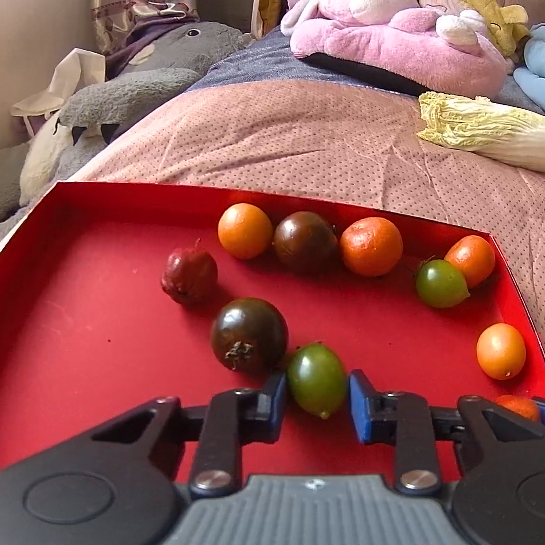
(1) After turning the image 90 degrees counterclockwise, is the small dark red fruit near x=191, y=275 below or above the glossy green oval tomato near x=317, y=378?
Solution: below
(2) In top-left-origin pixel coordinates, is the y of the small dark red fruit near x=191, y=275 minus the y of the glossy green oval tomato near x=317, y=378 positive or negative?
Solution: negative
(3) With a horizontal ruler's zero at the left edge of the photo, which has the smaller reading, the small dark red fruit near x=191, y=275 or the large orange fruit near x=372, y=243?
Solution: the small dark red fruit
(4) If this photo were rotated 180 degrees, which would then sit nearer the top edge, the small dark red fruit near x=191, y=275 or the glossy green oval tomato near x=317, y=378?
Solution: the glossy green oval tomato
